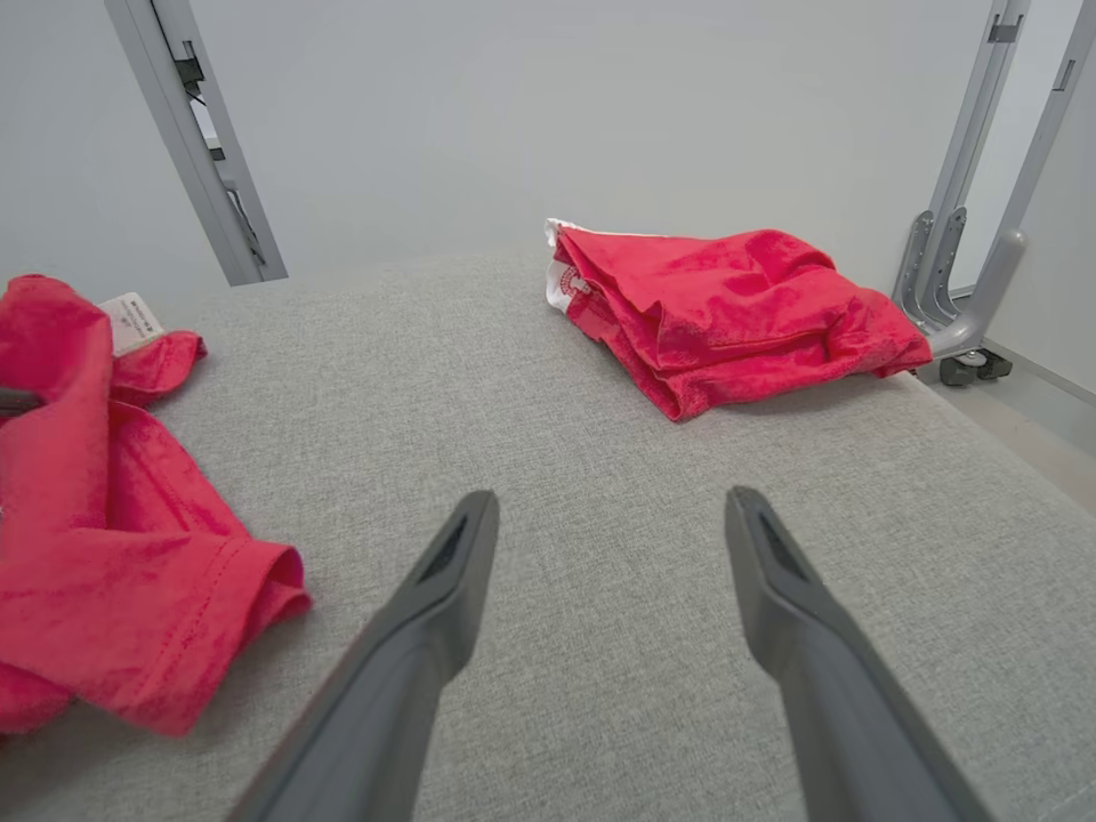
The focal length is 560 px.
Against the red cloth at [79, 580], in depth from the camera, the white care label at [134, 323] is farther.
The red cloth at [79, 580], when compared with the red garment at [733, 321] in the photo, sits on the left.
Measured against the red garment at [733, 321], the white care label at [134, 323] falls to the left in the image.
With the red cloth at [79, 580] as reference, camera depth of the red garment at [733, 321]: farther.
